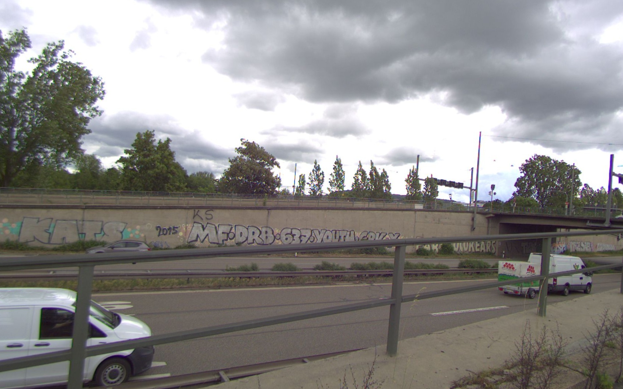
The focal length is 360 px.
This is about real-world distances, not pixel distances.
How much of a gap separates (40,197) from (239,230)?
17.9 meters

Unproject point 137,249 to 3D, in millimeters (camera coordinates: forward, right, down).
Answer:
(25503, -12405, 3778)

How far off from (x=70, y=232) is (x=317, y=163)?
40.4 meters

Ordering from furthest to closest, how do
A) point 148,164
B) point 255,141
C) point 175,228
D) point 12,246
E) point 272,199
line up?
point 255,141
point 272,199
point 148,164
point 175,228
point 12,246

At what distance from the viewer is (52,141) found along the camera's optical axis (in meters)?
35.5

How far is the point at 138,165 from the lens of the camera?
3946 centimetres

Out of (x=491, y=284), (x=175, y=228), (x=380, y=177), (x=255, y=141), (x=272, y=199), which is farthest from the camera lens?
(x=380, y=177)

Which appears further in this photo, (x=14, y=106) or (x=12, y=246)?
(x=14, y=106)

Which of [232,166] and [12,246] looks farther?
[232,166]

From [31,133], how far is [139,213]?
15.7 m

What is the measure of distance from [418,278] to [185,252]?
18692mm

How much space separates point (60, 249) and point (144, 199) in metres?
11.3

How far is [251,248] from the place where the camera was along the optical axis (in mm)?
35563

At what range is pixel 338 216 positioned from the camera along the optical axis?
42053 mm

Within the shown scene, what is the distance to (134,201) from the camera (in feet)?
120

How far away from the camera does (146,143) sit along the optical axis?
40.5 m

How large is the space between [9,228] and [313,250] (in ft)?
84.1

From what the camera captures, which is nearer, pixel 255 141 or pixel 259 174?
pixel 259 174

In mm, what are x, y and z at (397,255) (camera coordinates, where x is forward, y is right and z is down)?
(42597, 10030, 6856)

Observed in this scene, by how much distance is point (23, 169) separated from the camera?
40718mm

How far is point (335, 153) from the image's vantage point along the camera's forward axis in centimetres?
5690

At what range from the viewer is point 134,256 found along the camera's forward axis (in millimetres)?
25619

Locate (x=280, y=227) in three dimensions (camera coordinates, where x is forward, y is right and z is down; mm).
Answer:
(37827, -3213, 3323)
